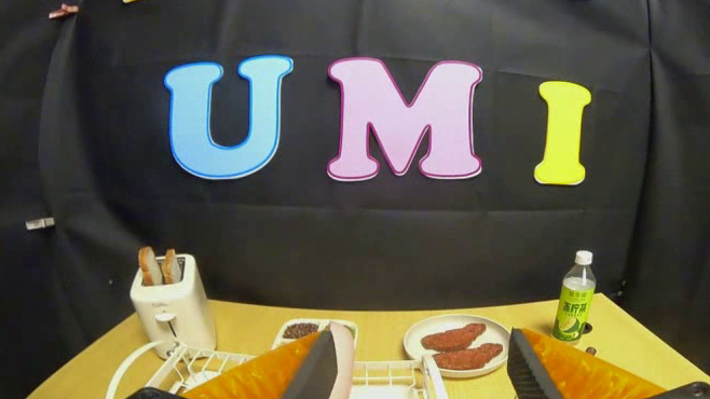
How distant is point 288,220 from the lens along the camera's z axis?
2.572 feet

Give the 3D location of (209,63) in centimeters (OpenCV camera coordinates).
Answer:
(-35.4, -35.2, 72.0)

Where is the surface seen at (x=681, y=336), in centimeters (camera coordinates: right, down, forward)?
(89.2, 47.7, 60.3)

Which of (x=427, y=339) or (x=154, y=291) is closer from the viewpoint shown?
(x=154, y=291)

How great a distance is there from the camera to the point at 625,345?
0.455 metres

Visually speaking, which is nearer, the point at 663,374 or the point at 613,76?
the point at 663,374

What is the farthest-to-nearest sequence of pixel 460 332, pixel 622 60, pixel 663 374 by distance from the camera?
pixel 622 60 > pixel 460 332 > pixel 663 374

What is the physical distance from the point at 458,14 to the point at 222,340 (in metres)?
0.953

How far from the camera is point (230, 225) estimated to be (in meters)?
0.789

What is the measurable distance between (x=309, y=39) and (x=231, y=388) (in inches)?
30.82

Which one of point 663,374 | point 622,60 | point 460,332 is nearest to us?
point 663,374

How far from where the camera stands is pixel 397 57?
2.352 ft

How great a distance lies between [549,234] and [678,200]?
1.361 feet

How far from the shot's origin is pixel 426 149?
2.478 feet

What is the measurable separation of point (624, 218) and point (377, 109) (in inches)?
29.79

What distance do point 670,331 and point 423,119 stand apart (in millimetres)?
998

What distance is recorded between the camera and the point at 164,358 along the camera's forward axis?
1.634 ft

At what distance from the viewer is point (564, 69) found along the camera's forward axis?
705 millimetres

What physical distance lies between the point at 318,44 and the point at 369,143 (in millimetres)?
283

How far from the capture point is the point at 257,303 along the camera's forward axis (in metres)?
0.826

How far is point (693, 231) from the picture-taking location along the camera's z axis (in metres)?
0.615

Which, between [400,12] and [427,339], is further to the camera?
[400,12]

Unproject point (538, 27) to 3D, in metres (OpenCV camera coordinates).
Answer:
(0.430, -0.493, 0.686)
